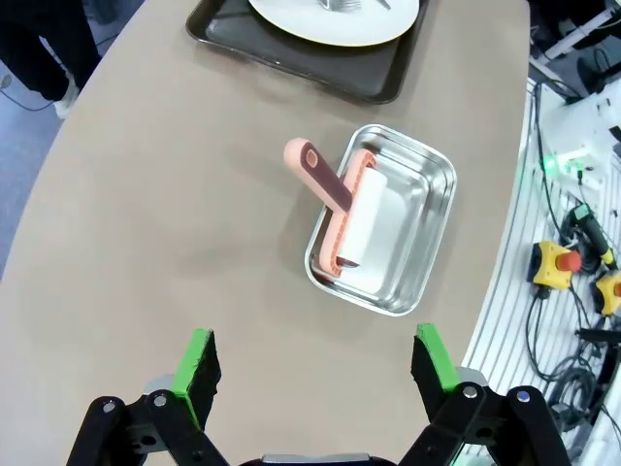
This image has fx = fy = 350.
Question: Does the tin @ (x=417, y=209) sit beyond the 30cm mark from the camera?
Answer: Yes

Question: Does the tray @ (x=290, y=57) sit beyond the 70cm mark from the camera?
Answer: No

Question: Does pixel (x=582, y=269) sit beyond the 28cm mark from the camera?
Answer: Yes

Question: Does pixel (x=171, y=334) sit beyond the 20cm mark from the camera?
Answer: Yes

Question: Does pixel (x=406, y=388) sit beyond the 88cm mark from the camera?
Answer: No

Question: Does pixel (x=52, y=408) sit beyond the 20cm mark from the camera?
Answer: Yes

